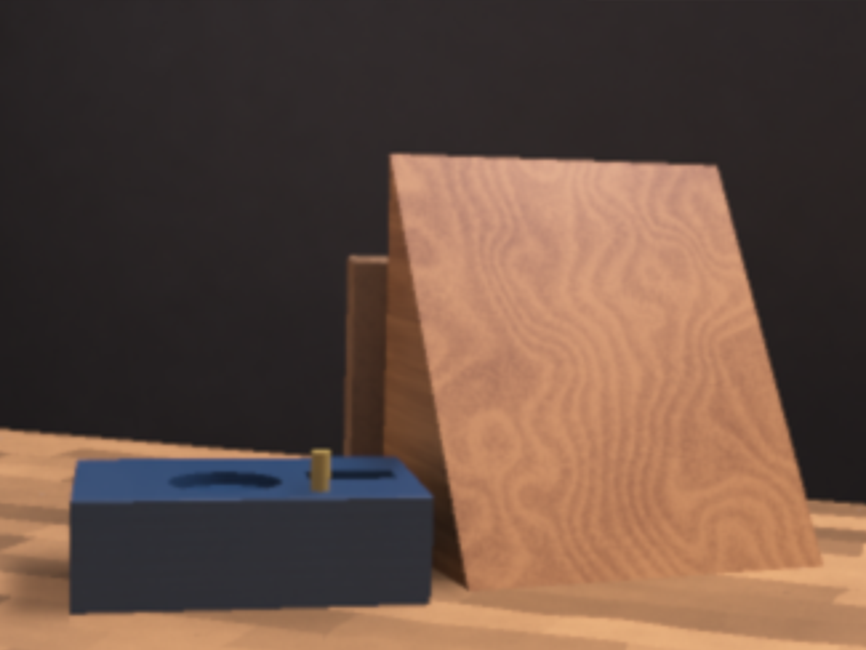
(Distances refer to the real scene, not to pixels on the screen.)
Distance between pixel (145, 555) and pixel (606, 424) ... 15.9 centimeters
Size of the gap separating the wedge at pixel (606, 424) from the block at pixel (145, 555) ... 0.5 centimeters
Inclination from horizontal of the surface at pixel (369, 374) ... 90°
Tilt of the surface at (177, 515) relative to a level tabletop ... 89°
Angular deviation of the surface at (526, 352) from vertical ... 33°
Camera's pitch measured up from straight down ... 85°
